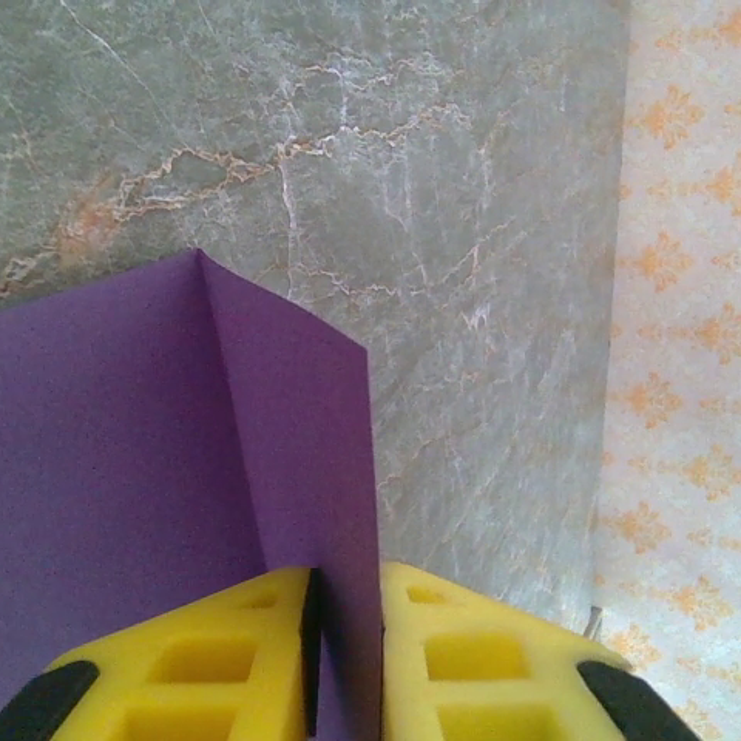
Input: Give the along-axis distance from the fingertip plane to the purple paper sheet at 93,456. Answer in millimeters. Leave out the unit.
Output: 25
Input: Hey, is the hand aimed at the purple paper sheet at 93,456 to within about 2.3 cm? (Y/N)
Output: N
